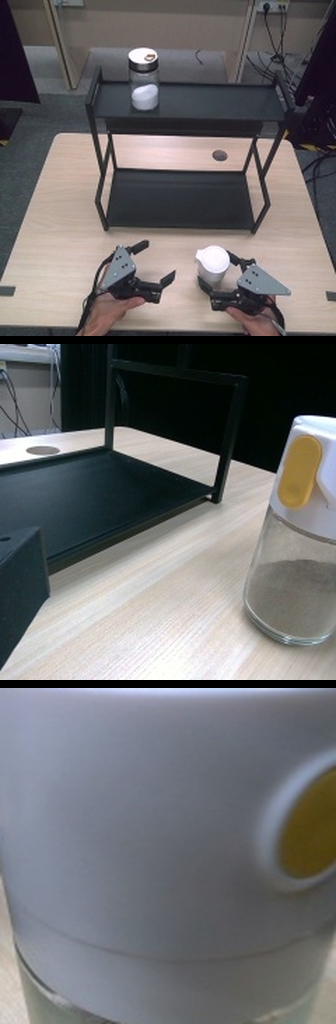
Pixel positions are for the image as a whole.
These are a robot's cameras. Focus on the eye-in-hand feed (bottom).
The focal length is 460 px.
camera depth of the white cap located at (182, 784) (cm) = 4.5
the spot at pixel (119, 862) camera range (cm) = 5.0
the spot at pixel (79, 815) depth estimate (cm) = 4.8
sensor-to-spot at pixel (140, 771) distance (cm) = 4.4
measured depth of the spot at pixel (85, 792) (cm) = 4.6
the spot at pixel (153, 902) distance from viewpoint (cm) = 5.2
camera-to-spot at pixel (108, 760) distance (cm) = 4.4
depth of the spot at pixel (153, 830) (cm) = 4.7
